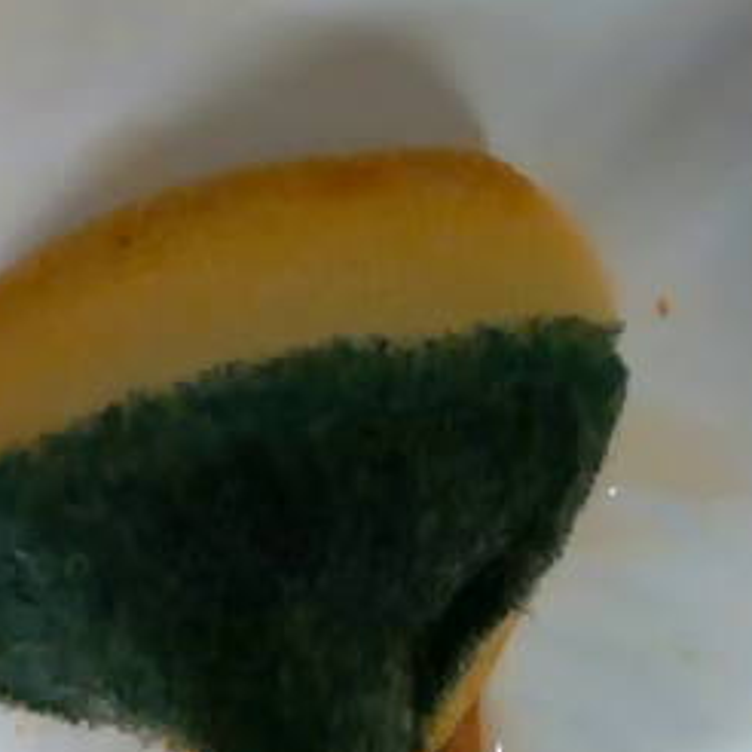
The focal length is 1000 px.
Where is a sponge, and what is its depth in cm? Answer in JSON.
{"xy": [206, 490], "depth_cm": 6.8}
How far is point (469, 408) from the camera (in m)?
0.072
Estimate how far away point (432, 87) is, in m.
0.074
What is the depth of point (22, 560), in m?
0.070
